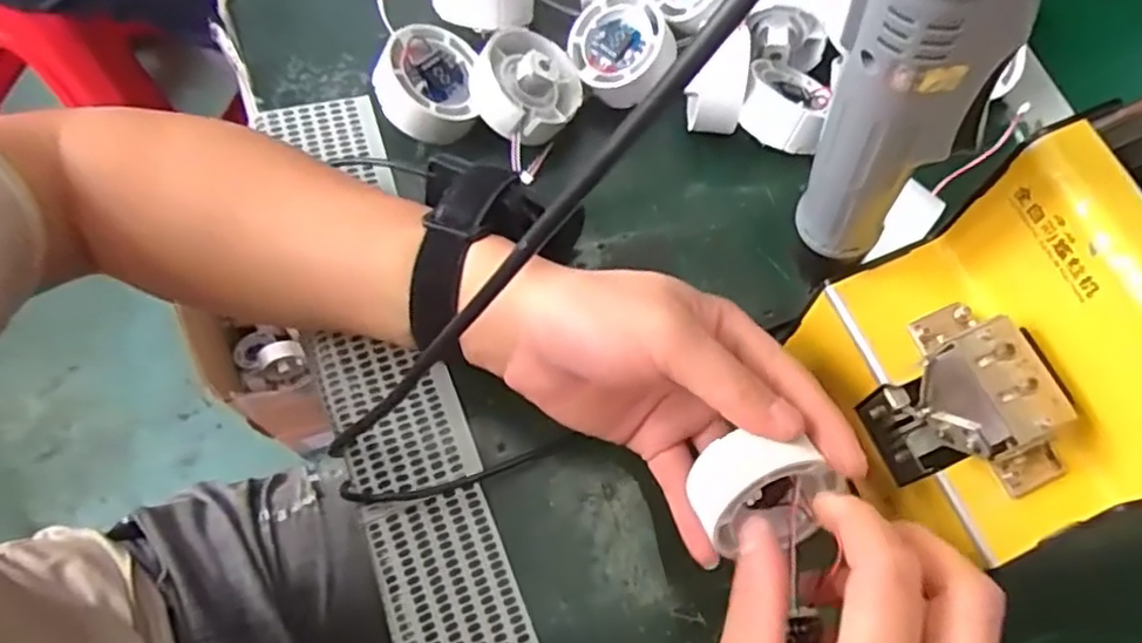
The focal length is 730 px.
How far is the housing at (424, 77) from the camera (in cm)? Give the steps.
Opposite edges: (426, 24), (426, 143)
Real span ≈ 6.2 cm
Span in the image = 143 - 24 = 119 px
Distance = focal length × real span / span in the image = 730 × 6.2 / 119 = 38.0 cm
